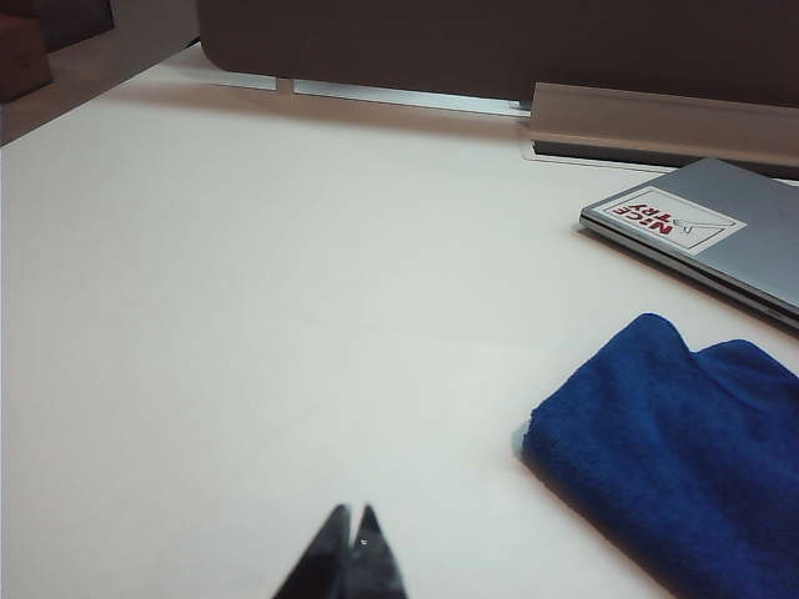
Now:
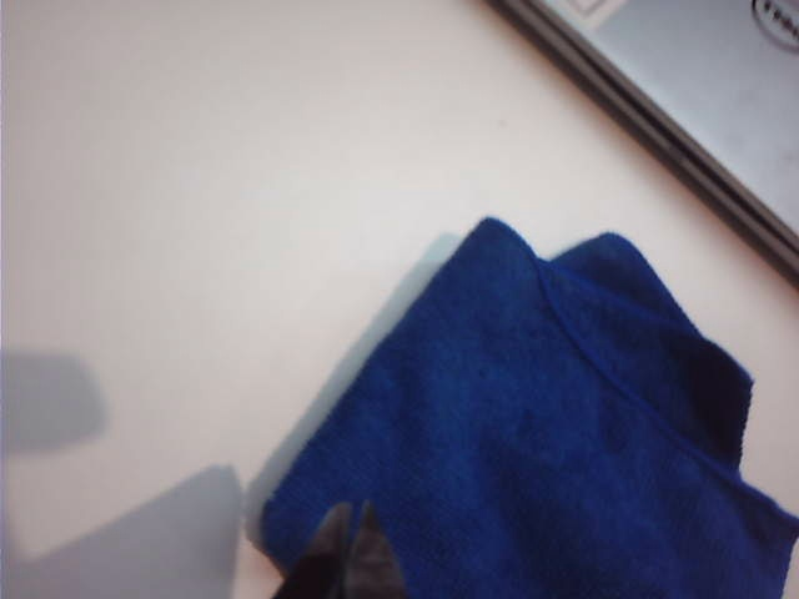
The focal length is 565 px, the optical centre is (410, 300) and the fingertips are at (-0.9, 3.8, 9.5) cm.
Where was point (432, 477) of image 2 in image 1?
[626, 419]
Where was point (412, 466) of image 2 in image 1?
[612, 407]
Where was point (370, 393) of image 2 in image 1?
[581, 377]
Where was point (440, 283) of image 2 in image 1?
[615, 337]
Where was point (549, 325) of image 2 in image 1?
[695, 371]
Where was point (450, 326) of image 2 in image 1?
[625, 348]
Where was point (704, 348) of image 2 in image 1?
out of view
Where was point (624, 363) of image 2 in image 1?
[760, 404]
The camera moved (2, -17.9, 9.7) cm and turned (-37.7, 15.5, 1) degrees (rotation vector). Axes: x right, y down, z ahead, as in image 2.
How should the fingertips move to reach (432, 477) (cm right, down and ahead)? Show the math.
Same point in image 1: (626, 419)
Lens distortion: small
Without the rotation = (626, 419) rotated by (37.7, -15.5, -1) degrees = (468, 26)
Disparity in y = 26 − 477 = -451 px
Pixels from centre = 26 − 300 = -274 px
Depth = (focal length × move down − pixels from centre × move ahead) / disparity = (565 × (-17.9) − (-274) × 9.7) / (-451) = (-10113.5 − (-2657.8)) / (-451) = -7455.7 / (-451) = 16.5 cm
Right of the camera = (x − centre x) × depth / focal length = (432 − 410) × 16.5 / 565 = 0.6 cm
Down from the camera = (y − centre y) × depth / focal length = (477 − 300) × 16.5 / 565 = 5.2 cm
Offset = (right, down, depth) − fingertips = (0.6, 5.2, 16.5) − (-0.9, 3.8, 9.5) = (1.5, 1.4, 7.0) cm
Between the fingers? no
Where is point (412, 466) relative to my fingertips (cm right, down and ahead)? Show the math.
Same point in image 1: (612, 407)
Lens distortion: small
Without the rotation = (612, 407) rotated by (37.7, -15.5, -1) degrees = (456, 13)
Disparity in y = 13 − 466 = -453 px
Pixels from centre = 13 − 300 = -287 px
Depth = (focal length × move down − pixels from centre × move ahead) / disparity = (565 × (-17.9) − (-287) × 9.7) / (-453) = (-10113.5 − (-2783.9)) / (-453) = -7329.6 / (-453) = 16.2 cm
Right of the camera = (x − centre x) × depth / focal length = (412 − 410) × 16.2 / 565 = 0.1 cm
Down from the camera = (y − centre y) × depth / focal length = (466 − 300) × 16.2 / 565 = 4.8 cm
Offset = (right, down, depth) − fingertips = (0.1, 4.8, 16.2) − (-0.9, 3.8, 9.5) = (1.0, 1.0, 6.7) cm
Between the fingers? no
